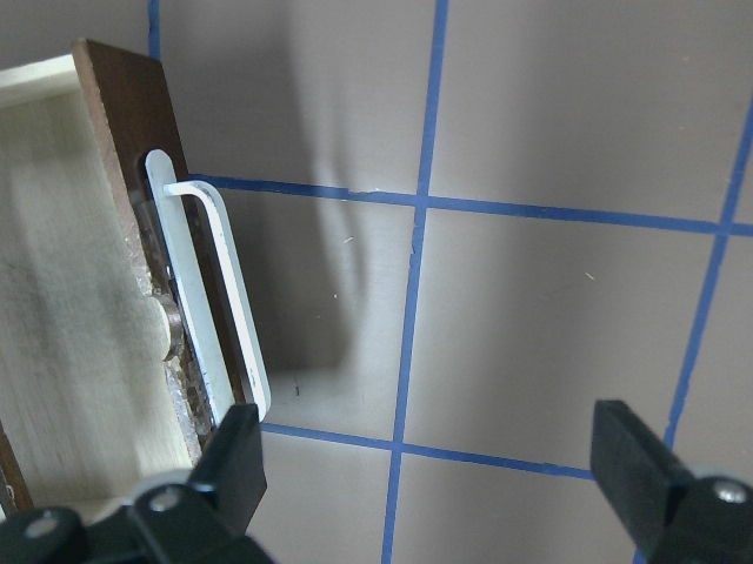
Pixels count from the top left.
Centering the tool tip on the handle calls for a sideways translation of 143 mm to the left.
